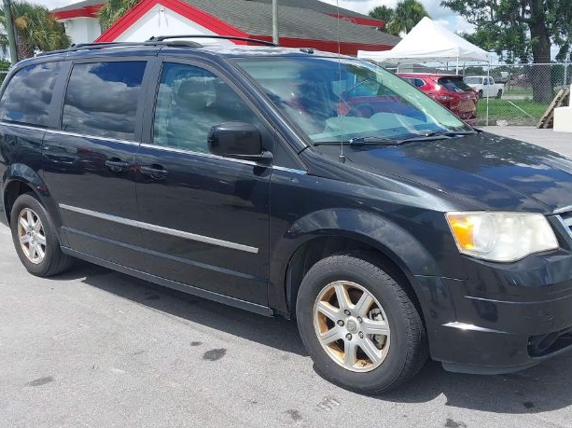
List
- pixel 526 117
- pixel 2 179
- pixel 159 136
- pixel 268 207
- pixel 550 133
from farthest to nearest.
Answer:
pixel 526 117, pixel 550 133, pixel 2 179, pixel 159 136, pixel 268 207

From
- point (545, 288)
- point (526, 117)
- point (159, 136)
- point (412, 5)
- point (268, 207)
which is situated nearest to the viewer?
point (545, 288)

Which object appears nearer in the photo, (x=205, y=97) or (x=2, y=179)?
(x=205, y=97)

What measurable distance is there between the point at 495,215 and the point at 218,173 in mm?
1664

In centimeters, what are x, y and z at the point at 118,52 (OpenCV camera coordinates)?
(-121, -118, 474)

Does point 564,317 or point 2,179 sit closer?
point 564,317

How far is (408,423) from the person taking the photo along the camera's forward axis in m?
3.16

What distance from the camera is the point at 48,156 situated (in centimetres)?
513

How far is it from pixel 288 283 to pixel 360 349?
1.86 ft

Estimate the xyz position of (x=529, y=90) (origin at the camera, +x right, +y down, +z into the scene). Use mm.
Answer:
(9556, -4836, 24649)

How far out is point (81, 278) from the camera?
18.8 feet

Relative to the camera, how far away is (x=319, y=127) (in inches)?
148

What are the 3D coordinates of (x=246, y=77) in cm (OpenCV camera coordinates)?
(-24, -83, 390)

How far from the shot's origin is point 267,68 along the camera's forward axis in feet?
13.5

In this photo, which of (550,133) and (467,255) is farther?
(550,133)

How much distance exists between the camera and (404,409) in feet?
10.8

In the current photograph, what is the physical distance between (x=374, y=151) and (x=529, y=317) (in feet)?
4.00

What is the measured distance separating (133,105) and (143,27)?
80.0 ft

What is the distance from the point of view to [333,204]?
3.35 metres

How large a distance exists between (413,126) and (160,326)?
2.21 metres

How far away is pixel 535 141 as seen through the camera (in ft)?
50.7

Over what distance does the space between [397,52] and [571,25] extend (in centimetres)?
1214

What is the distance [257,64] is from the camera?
4108 mm
